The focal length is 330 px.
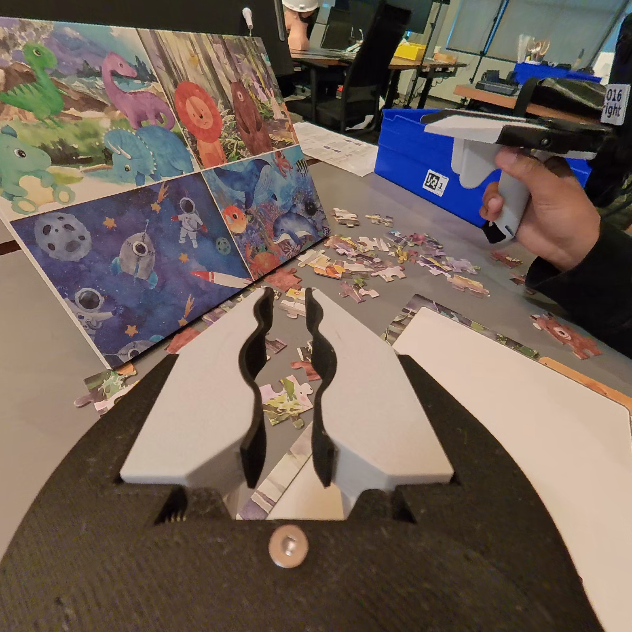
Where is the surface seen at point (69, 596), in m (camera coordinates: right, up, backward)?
(-0.034, -0.039, -0.042)

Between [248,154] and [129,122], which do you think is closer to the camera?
[129,122]

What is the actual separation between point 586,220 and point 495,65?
6.325m

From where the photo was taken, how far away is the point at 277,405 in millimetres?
230

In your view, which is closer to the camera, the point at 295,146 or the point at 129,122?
the point at 129,122

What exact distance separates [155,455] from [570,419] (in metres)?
0.318

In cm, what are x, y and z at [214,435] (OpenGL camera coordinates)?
(-2.3, -2.6, -6.9)

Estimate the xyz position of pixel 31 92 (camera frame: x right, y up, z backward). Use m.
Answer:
(-0.180, 0.141, -0.197)

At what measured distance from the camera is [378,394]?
0.273 feet

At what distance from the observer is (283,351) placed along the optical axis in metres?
0.268

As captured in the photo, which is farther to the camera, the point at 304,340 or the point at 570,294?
the point at 570,294

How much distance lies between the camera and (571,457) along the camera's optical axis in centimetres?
24.5

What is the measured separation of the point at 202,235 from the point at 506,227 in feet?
1.068

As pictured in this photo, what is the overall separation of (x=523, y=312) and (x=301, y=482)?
314 millimetres

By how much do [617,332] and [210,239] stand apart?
40.1 centimetres

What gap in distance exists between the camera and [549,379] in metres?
0.301

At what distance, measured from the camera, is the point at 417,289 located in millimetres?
371

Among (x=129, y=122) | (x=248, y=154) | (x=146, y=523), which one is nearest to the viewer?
(x=146, y=523)

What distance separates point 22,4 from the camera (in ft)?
0.680

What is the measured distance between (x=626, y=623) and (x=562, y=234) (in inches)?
11.73

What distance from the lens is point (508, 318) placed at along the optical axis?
1.188 feet

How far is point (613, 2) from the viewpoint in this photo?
4672 millimetres

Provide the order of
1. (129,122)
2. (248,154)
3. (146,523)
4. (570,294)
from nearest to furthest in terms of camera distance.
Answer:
1. (146,523)
2. (129,122)
3. (248,154)
4. (570,294)
